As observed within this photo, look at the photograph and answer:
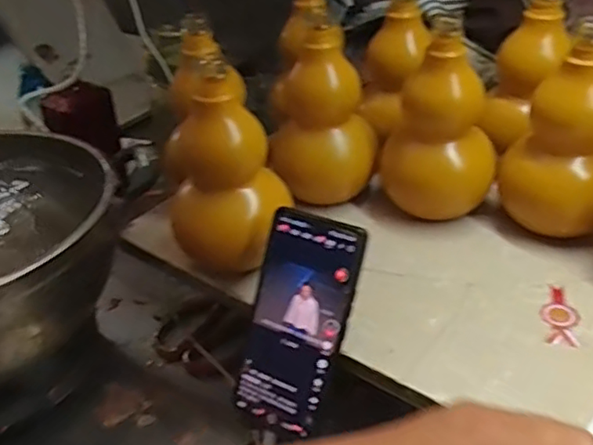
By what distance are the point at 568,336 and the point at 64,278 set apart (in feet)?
1.255

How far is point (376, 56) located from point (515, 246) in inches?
8.96

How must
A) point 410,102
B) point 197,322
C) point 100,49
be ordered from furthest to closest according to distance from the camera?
point 100,49 > point 197,322 > point 410,102

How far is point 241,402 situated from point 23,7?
2.713 feet

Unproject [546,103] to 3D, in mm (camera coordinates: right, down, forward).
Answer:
(198, -95, 493)

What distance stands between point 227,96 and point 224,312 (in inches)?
11.75

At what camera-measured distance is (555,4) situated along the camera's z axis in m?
0.543

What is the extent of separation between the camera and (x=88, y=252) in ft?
1.680

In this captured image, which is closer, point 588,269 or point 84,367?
point 588,269

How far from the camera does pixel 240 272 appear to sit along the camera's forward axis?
1.662 feet

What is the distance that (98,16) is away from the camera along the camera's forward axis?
3.285 feet

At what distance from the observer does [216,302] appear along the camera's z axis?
0.692 m

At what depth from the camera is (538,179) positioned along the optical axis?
50.9 cm

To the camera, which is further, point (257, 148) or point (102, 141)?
point (102, 141)

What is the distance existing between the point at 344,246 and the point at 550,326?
16.4 cm

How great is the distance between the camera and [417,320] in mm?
467

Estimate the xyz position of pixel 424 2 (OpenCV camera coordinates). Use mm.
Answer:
(126, -217, 615)

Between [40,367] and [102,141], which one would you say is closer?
[40,367]

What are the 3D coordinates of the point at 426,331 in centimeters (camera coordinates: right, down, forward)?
(9.6, 8.0, 45.7)

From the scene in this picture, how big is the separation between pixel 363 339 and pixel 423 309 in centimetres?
5.7

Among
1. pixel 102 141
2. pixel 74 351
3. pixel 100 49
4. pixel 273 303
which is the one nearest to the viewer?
pixel 273 303

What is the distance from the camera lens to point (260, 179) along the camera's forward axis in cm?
50.6

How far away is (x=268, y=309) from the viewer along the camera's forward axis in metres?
0.465
